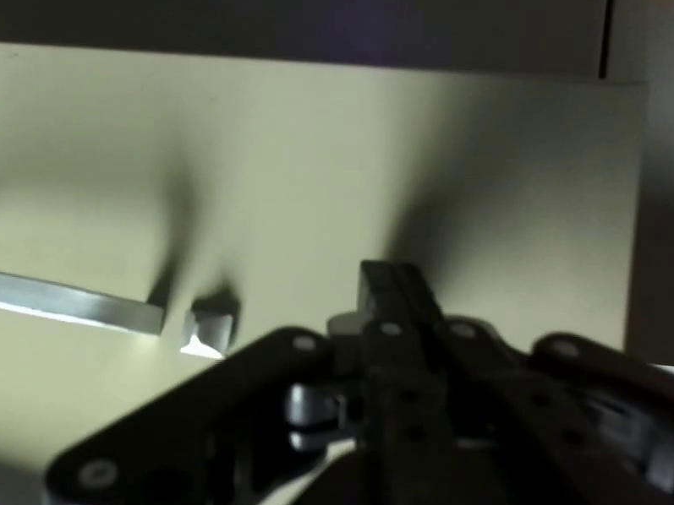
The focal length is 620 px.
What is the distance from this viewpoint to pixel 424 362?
0.385 ft

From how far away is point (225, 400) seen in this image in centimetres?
10.1

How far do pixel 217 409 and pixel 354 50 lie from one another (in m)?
0.229

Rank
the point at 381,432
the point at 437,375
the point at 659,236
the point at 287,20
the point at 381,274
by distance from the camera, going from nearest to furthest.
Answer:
the point at 381,432 < the point at 437,375 < the point at 381,274 < the point at 287,20 < the point at 659,236

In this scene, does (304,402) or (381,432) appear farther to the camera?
(304,402)

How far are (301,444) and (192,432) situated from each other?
0.119ft

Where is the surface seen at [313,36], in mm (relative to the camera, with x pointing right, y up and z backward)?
(-12, 103, -296)

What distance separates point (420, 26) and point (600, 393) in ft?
0.705

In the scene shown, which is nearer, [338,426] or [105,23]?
[338,426]

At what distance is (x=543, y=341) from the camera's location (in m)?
0.130

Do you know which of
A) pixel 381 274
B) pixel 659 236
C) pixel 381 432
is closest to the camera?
pixel 381 432

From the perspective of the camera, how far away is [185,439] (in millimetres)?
92

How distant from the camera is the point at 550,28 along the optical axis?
0.922ft

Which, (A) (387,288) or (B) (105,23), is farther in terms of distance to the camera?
(B) (105,23)

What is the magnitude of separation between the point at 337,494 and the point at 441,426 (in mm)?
18

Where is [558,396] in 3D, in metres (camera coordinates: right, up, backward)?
(0.035, -0.023, -0.103)

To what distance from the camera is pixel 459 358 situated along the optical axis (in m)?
0.121

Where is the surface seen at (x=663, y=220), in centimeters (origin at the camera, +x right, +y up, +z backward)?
(39.8, 3.9, -81.7)

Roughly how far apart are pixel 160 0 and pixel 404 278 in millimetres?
232

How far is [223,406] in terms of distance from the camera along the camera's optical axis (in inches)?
3.93

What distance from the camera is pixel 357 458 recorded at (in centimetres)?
9.3

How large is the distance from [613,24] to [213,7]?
0.183 m

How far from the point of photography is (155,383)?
204mm
